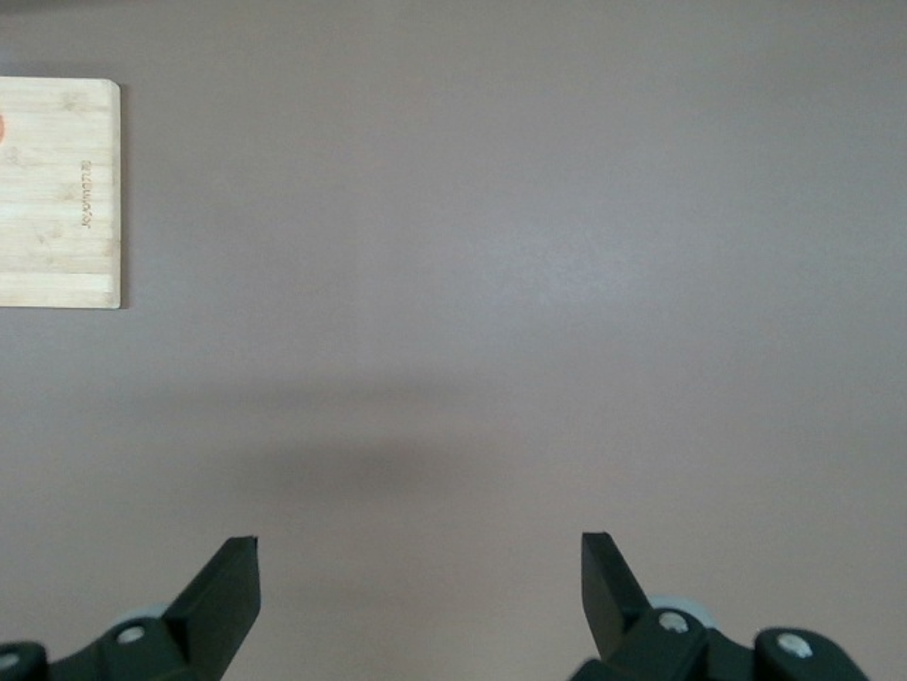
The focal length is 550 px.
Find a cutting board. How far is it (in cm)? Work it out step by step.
Position in the image: (58, 121)
Edges: (60, 80), (60, 307)
Size in the image = 307 - 80 = 227 px
Real size ≈ 23.3 cm
Depth = focal length × real size / size in the image = 550 × 23.3 / 227 = 56.5 cm
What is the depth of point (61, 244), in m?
0.57
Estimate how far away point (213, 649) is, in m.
0.12
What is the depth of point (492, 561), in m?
0.59
